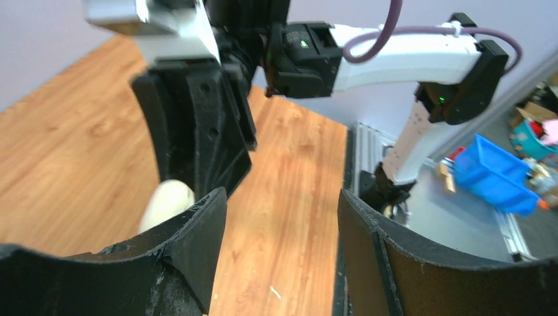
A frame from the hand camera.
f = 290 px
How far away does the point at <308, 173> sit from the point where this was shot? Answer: approx. 714 millimeters
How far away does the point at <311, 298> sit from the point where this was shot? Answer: approx. 525 millimeters
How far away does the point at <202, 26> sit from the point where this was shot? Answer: approx. 191 millimeters
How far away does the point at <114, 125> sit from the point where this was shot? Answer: approx. 593 millimeters
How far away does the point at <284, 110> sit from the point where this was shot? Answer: approx. 829 millimeters
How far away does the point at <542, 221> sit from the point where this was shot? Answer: approx. 2481 millimeters
